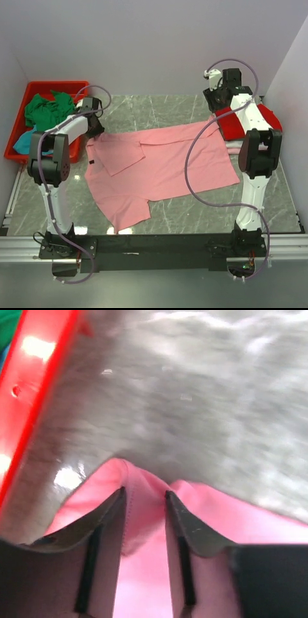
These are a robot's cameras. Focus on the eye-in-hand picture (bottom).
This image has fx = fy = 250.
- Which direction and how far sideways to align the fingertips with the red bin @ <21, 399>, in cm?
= left by 3.5
